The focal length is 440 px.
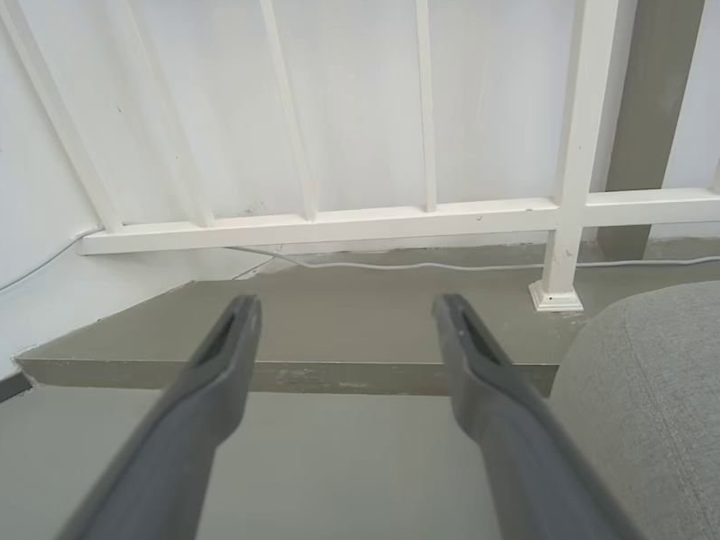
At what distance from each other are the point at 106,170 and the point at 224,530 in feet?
2.106

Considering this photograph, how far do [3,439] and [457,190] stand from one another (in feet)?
3.232

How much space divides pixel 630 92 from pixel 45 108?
98.0cm

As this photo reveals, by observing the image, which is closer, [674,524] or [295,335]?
[674,524]

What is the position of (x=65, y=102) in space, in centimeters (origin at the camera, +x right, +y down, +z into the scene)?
(-48.2, -27.6, 68.6)

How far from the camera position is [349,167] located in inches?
36.45

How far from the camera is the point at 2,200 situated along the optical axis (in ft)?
2.297

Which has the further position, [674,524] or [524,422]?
[674,524]

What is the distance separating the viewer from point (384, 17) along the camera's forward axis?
0.767 metres

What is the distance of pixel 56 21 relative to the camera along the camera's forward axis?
2.164 feet

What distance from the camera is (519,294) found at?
790mm

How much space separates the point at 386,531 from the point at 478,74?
0.746m

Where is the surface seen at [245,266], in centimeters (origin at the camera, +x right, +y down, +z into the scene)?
(-26.6, -0.7, 101.1)

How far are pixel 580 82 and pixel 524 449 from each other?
614 mm

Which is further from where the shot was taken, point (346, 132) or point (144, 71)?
point (346, 132)

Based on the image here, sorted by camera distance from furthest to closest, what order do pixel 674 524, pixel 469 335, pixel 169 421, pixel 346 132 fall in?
pixel 346 132, pixel 674 524, pixel 469 335, pixel 169 421

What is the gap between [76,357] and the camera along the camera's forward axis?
31.22 inches

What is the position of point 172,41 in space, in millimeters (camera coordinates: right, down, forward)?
(-337, -412, 769)

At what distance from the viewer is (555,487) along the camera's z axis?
0.219 feet

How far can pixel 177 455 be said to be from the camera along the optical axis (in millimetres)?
68

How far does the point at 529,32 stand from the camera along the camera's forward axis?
75.7 centimetres

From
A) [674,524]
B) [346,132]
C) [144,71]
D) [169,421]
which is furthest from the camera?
[346,132]

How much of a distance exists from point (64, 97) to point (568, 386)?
82.0 cm
